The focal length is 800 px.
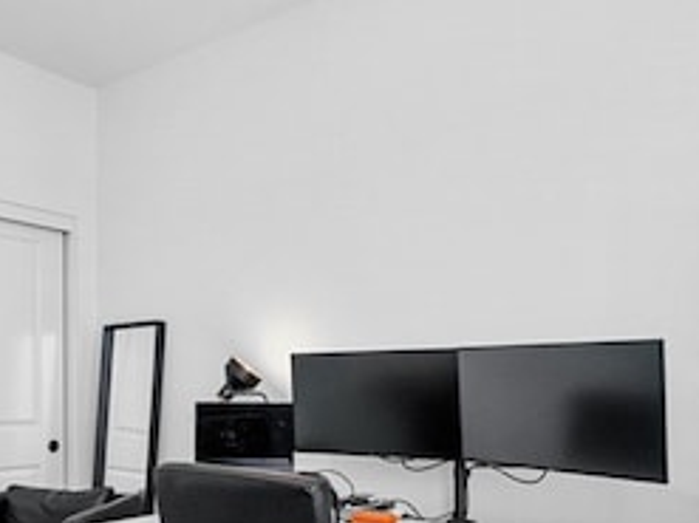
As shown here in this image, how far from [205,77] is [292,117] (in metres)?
0.60

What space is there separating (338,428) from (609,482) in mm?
914

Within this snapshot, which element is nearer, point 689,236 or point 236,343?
point 689,236

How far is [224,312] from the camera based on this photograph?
3540 mm

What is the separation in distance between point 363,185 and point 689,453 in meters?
1.50

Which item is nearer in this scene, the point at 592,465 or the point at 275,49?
the point at 592,465

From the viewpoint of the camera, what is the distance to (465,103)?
3.00 m

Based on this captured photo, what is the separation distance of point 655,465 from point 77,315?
9.43ft

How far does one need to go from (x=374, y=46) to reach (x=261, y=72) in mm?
578

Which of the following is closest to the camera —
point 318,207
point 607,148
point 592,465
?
point 592,465

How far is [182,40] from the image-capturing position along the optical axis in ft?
12.5

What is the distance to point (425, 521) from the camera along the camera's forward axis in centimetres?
265

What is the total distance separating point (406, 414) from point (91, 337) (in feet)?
6.69

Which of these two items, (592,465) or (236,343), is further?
(236,343)

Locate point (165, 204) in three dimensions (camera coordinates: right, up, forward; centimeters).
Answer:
(-89, 26, 385)

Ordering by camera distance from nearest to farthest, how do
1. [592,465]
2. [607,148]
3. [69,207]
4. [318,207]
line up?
[592,465]
[607,148]
[318,207]
[69,207]

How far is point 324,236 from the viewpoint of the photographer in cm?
327

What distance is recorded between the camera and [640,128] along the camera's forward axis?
2.64 meters

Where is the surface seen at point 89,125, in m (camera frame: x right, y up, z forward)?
(-1.37, 0.69, 4.22)

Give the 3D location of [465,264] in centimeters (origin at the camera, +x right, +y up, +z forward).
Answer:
(39, -3, 290)

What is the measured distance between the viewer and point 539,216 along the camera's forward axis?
2.78 metres

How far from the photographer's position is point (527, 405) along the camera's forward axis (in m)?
2.40

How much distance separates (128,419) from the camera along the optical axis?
376 centimetres
